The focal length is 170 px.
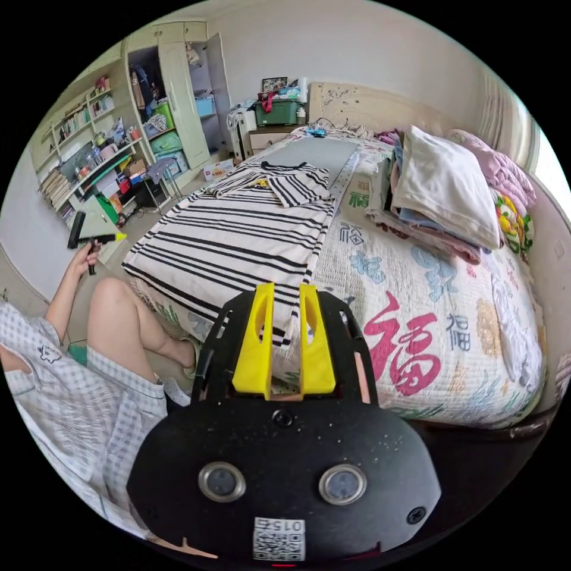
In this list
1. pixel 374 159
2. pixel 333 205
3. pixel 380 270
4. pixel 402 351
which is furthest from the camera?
pixel 374 159

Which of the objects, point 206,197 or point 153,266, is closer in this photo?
point 153,266

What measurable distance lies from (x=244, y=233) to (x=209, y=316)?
266 millimetres

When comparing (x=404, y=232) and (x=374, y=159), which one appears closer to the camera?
(x=404, y=232)

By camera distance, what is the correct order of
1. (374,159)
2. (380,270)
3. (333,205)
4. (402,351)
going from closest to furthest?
(402,351), (380,270), (333,205), (374,159)

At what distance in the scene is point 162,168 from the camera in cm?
124.7

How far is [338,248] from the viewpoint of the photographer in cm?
45.5

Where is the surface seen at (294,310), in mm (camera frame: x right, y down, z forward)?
(20, 48, 352)

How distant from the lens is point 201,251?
18.30 inches

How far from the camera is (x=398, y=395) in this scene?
28.2 centimetres

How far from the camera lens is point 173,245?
1.626 ft

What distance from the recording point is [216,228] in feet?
1.69

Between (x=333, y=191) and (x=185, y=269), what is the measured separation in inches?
25.01

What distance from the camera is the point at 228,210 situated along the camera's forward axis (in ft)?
1.85

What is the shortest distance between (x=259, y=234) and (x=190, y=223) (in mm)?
299

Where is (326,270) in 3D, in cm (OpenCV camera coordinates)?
(10.7, -4.4, 41.9)

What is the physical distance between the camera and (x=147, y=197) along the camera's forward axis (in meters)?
1.62

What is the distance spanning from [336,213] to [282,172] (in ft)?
1.36

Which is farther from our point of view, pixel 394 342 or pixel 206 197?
pixel 206 197

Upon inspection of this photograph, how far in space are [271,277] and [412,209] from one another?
1.417ft

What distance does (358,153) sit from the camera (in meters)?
0.97

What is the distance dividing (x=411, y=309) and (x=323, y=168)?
0.83 meters

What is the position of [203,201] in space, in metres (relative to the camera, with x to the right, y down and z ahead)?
(-0.355, -0.374, 0.623)
